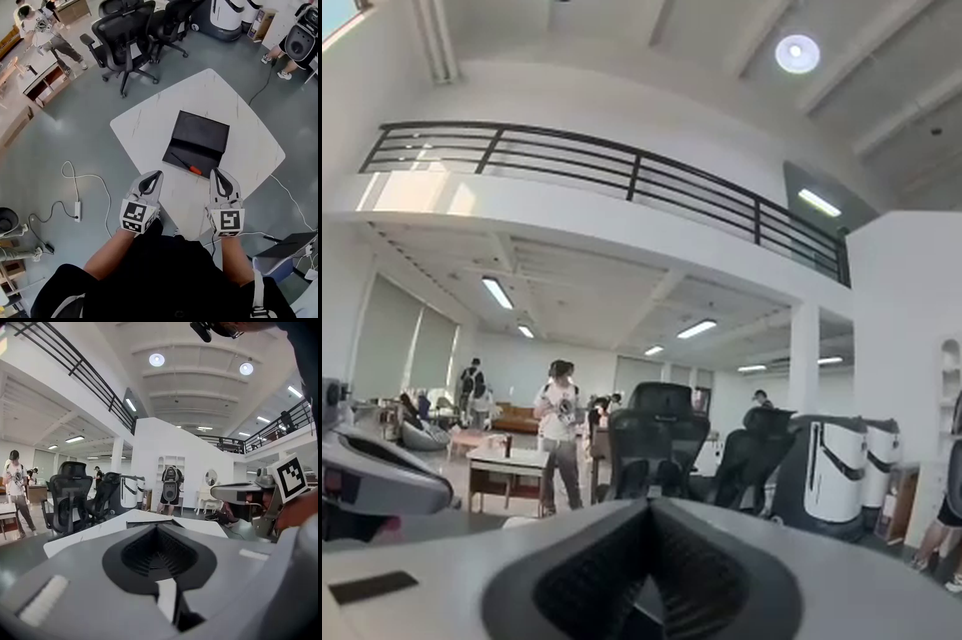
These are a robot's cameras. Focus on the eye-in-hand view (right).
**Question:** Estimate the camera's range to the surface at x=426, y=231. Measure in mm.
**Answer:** 2481

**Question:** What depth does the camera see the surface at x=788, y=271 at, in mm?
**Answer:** 2651

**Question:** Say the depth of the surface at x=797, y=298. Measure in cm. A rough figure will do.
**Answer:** 262

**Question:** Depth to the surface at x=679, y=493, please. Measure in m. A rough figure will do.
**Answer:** 1.20

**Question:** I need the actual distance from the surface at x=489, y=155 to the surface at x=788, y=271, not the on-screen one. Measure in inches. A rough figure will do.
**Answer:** 128

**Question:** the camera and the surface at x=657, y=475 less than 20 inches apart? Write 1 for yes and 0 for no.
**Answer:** 0

